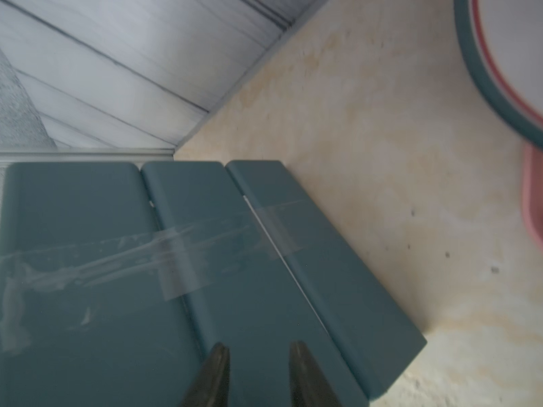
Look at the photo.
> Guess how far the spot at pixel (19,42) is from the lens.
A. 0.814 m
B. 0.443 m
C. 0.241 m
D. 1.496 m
C
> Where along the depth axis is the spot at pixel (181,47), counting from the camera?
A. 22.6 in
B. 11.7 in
B
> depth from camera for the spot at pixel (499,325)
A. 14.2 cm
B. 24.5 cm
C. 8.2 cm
A
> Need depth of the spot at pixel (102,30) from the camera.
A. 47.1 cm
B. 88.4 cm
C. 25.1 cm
C
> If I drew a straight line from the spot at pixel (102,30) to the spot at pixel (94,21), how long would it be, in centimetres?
1.0 cm.
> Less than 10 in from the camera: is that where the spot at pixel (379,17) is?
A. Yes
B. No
A
